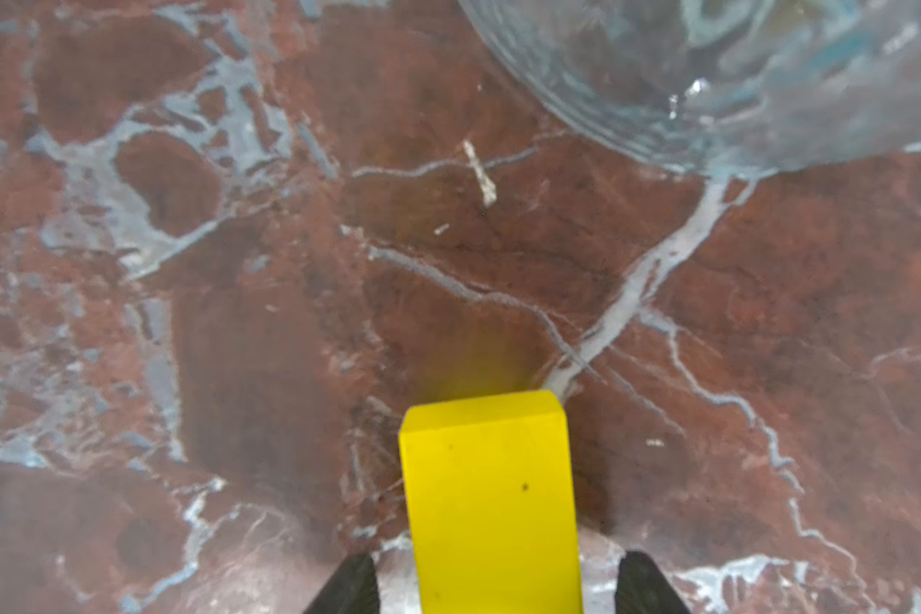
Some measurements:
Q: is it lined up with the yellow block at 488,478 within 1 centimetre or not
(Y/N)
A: N.
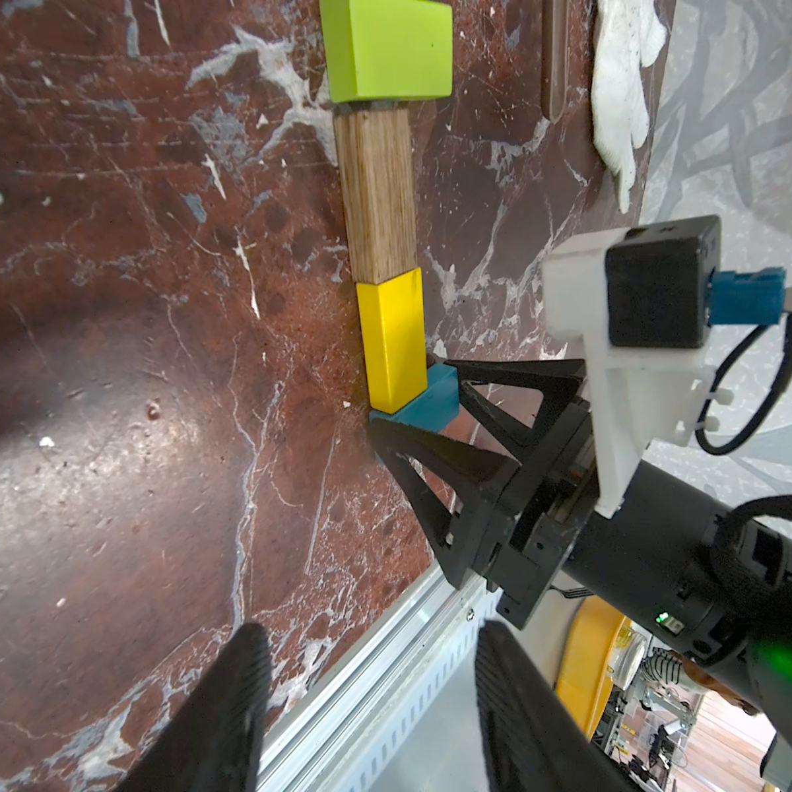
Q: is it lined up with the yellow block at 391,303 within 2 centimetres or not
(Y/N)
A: N.
